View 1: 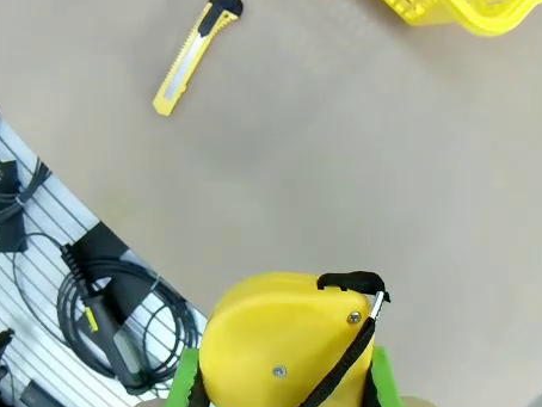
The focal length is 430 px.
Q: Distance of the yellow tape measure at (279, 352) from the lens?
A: 4.7 inches
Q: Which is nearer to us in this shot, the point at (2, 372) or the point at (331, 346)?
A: The point at (331, 346)
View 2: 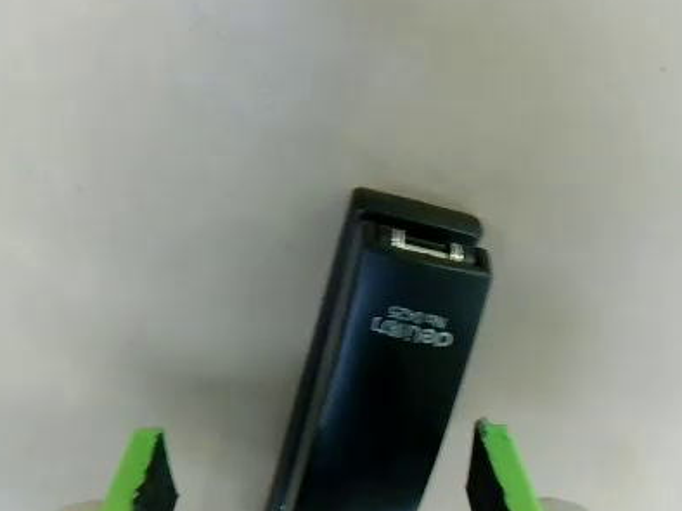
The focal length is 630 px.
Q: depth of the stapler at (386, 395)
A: 5.0 inches
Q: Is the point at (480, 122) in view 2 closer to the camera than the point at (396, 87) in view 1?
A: Yes
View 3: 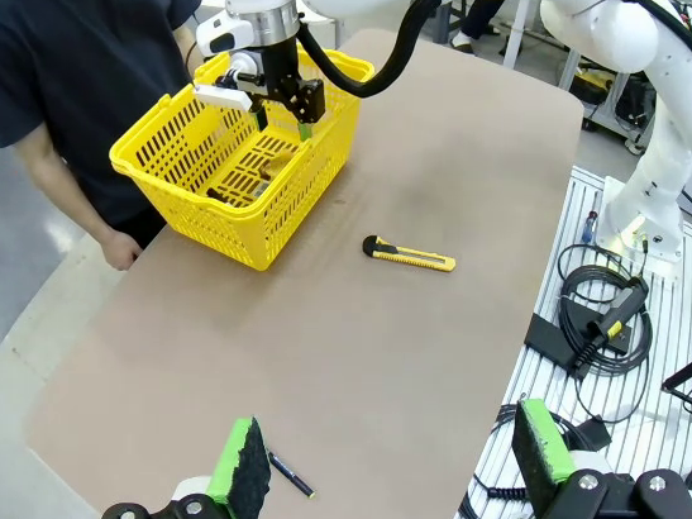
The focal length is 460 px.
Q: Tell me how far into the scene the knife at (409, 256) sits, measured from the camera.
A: 27.3 inches
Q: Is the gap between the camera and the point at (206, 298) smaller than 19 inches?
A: No
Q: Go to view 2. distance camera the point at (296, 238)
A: 6.1 inches
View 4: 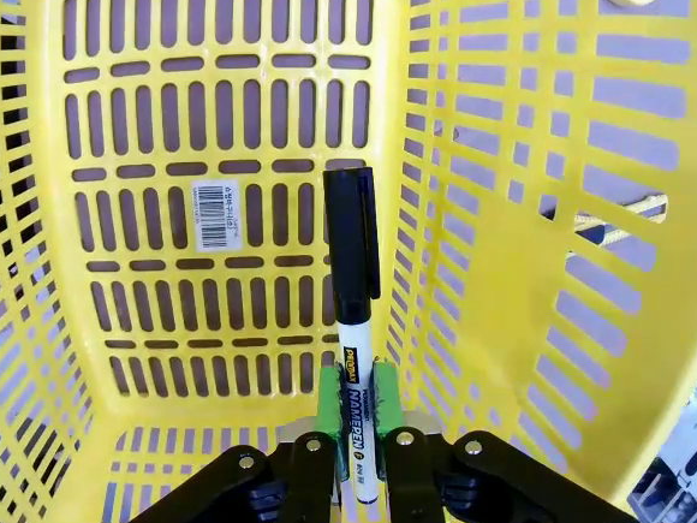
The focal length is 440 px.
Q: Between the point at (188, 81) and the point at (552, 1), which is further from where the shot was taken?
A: The point at (188, 81)
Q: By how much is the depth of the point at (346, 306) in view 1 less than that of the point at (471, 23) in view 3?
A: 92.7 inches
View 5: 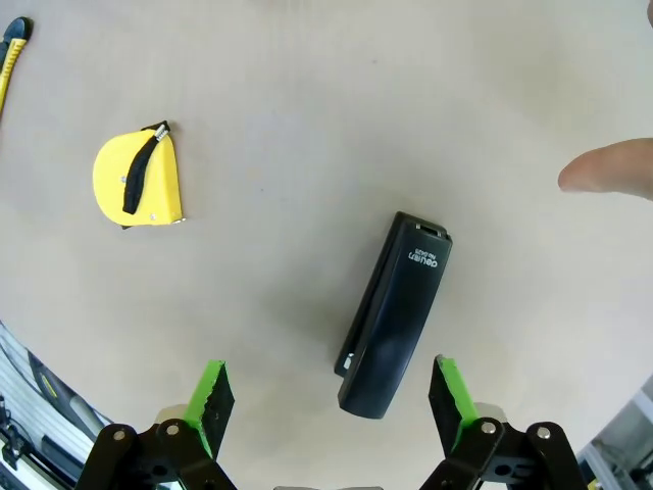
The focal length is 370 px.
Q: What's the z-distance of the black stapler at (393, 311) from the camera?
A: 7.5 inches
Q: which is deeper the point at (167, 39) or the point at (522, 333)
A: The point at (522, 333)
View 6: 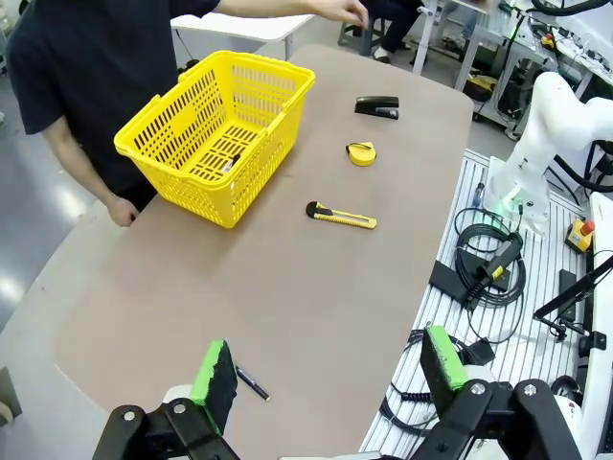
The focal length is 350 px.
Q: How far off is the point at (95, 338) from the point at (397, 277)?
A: 23.1 inches
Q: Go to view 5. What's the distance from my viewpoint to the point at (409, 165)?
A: 8.3 inches
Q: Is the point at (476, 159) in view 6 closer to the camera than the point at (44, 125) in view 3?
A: No
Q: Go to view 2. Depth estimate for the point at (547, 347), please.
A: 6.6 inches
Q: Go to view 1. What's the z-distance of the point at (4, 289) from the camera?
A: 25.6 inches
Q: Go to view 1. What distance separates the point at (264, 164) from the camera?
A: 17.9 inches
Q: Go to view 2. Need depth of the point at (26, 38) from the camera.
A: 5.3 inches
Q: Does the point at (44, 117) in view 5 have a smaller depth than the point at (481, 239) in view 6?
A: Yes
